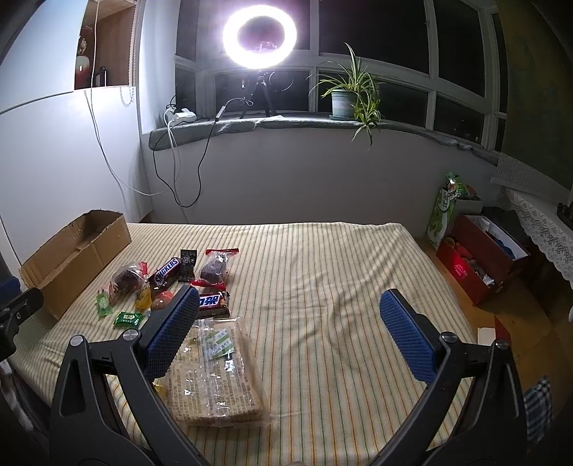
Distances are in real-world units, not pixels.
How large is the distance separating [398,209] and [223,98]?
128.5cm

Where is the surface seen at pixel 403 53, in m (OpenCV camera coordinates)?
(0.812, -1.218, 1.027)

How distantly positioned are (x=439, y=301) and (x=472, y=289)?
1.687 ft

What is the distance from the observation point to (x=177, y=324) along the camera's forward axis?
3.08 inches

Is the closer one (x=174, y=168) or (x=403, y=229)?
(x=403, y=229)

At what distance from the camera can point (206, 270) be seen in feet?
0.926

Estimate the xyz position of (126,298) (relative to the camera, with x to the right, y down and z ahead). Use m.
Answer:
(-0.244, 0.109, 0.255)

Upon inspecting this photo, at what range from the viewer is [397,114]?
128.2 centimetres

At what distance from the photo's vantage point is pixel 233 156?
0.699 metres

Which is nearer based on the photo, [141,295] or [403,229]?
[141,295]

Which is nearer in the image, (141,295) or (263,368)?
(263,368)

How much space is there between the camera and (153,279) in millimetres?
281

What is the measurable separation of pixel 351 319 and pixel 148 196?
2.813 ft

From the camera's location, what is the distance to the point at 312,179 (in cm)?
73.5

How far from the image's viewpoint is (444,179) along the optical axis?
0.715 meters

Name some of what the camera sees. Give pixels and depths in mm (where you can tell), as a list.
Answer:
- bed (322, 272): 321 mm
- cardboard box (72, 258)
- cracker pack (215, 373): 156 mm

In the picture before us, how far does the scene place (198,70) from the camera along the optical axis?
104.9 centimetres

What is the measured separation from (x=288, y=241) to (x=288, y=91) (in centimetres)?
126.1
